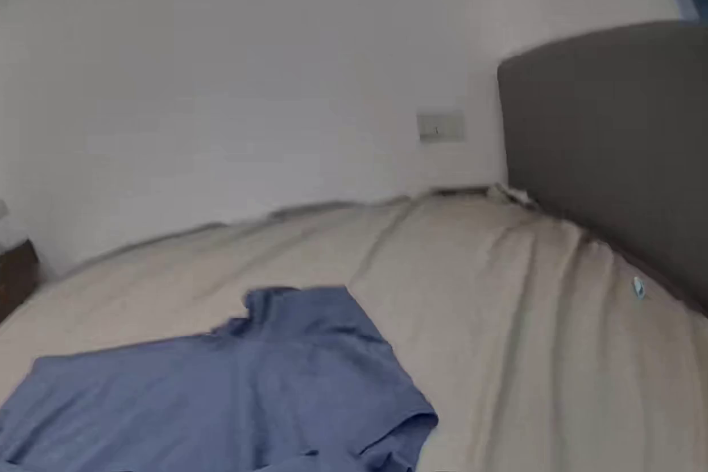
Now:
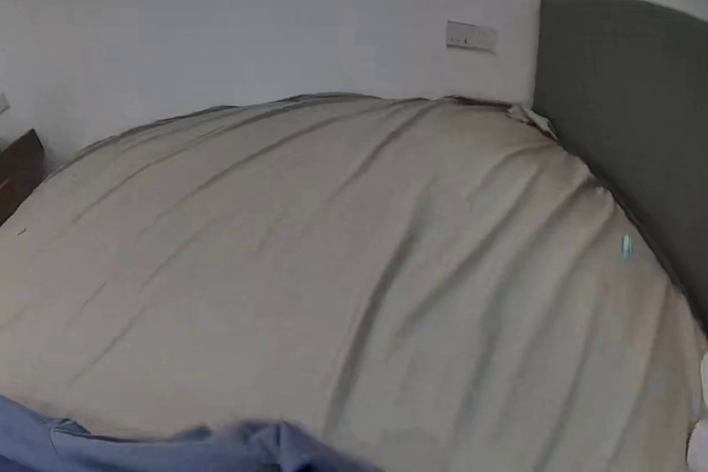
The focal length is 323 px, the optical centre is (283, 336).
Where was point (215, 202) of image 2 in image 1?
[204, 316]
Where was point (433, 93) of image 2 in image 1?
[412, 190]
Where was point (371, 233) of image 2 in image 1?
[384, 334]
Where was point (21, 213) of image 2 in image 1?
[9, 322]
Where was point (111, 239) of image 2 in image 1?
[91, 355]
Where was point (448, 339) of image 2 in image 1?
[503, 442]
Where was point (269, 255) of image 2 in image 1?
[268, 371]
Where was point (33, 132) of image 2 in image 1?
[29, 242]
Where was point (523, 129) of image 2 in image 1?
[506, 207]
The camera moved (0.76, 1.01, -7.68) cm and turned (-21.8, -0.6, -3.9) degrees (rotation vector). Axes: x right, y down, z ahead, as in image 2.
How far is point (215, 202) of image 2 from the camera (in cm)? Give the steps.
In image 1: (204, 316)
Lens distortion: too large to triangulate
Depth by eye ≈ 56.2 cm
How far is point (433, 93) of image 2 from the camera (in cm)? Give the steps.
In image 1: (412, 190)
Lens distortion: too large to triangulate
Depth by eye ≈ 85.0 cm
